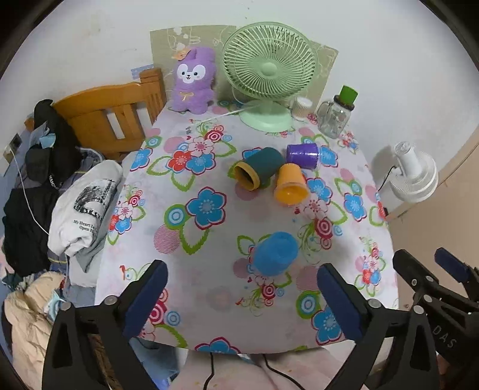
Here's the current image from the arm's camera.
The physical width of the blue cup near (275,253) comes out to 6.0cm.
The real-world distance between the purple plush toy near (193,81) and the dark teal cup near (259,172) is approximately 35.3cm.
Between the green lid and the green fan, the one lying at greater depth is the green lid.
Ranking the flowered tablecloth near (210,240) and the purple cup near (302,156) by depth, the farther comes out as the purple cup.
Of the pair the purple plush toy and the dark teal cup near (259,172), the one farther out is the purple plush toy.
